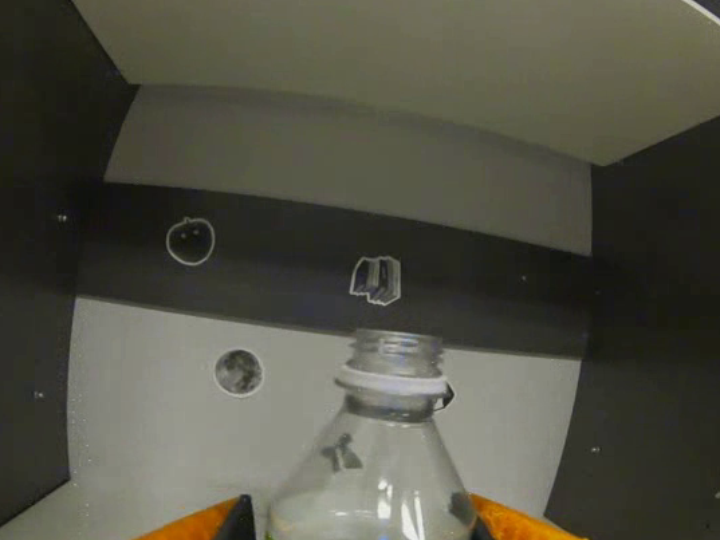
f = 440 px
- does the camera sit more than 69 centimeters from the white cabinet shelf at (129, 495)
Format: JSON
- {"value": false}
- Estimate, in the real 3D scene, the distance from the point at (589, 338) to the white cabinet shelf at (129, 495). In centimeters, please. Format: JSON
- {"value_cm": 45.9}
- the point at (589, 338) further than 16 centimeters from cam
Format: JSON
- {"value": true}
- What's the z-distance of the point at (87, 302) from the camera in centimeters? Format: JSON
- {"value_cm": 30.6}
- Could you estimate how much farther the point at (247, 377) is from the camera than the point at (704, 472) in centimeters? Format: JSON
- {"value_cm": 13.8}
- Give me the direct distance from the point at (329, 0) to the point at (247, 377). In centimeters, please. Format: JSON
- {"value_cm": 31.3}
